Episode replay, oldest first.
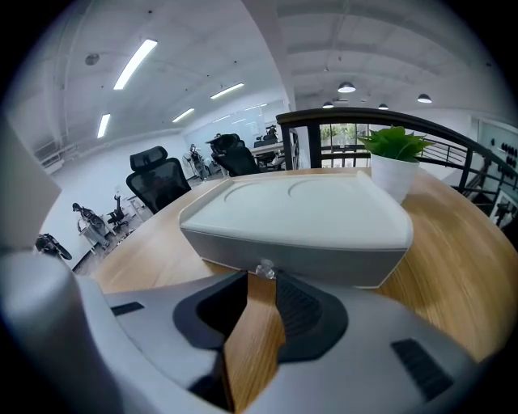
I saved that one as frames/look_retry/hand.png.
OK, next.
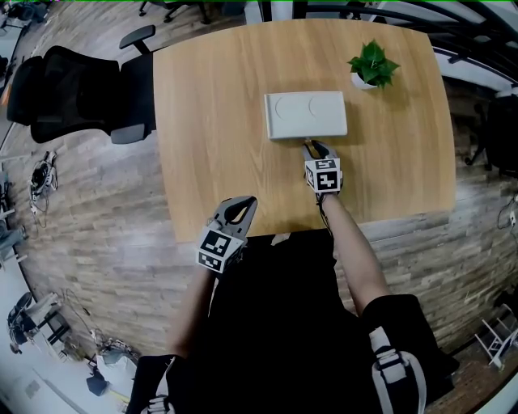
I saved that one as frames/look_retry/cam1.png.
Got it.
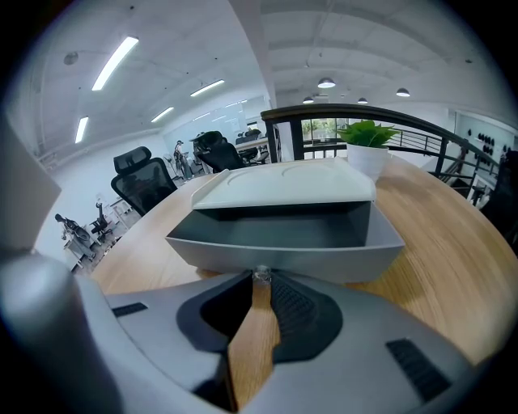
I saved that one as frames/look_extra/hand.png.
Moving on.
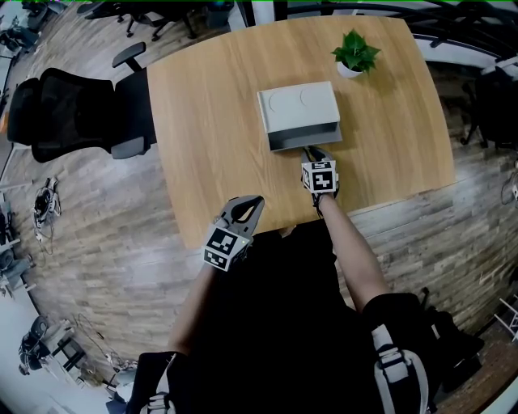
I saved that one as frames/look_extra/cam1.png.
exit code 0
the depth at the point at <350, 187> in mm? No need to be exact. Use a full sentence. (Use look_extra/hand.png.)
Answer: In camera coordinates, the point at <350, 187> has a depth of 128 mm.
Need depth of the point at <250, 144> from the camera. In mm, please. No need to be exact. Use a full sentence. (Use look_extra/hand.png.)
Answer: The image puts the point at <250, 144> at a depth of 2048 mm.
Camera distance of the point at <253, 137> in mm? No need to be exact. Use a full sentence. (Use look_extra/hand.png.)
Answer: From where the picture was taken, the point at <253, 137> is about 3264 mm away.
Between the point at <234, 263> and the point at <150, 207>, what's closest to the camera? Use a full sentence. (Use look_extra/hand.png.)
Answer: The nearer to the camera, of the point at <234, 263> and the point at <150, 207>, is the point at <234, 263>.
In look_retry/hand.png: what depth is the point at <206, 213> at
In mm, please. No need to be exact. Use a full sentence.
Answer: The z-distance from the camera to the point at <206, 213> is 163 mm.
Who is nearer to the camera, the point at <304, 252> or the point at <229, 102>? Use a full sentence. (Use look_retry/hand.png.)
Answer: Of the point at <229, 102> and the point at <304, 252>, the one nearer the lens is the point at <304, 252>.
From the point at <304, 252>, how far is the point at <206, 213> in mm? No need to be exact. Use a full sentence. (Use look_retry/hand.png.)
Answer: In the real scene, the point at <304, 252> and the point at <206, 213> are separated by 134 mm, point to point.
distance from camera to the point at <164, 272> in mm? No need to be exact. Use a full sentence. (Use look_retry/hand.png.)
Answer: Relative to the camera, the point at <164, 272> sits at a depth of 169 mm.
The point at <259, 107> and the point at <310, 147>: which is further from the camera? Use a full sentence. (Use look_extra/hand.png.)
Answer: Seen from the camera, of the point at <259, 107> and the point at <310, 147> the further one is the point at <259, 107>.
